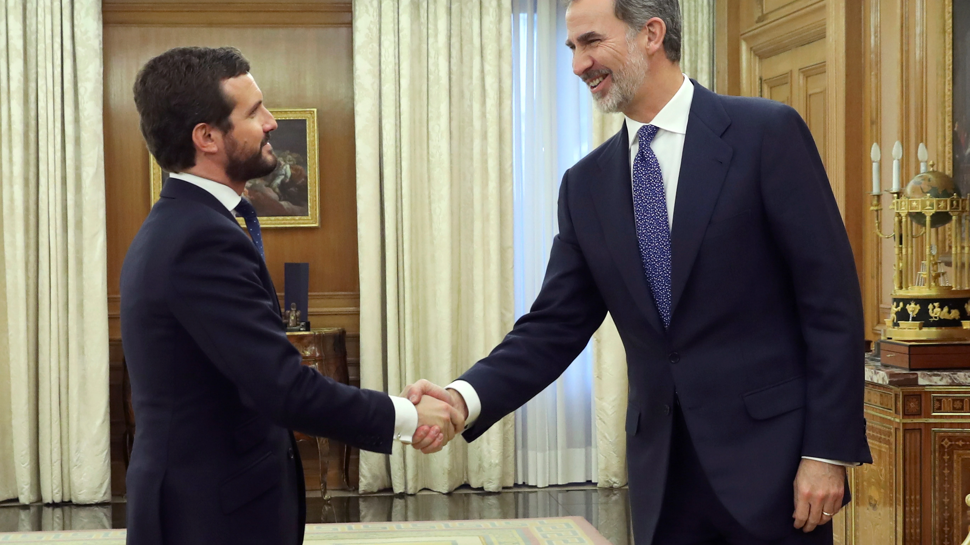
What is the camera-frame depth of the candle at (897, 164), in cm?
359.4
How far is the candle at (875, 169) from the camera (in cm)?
366.2
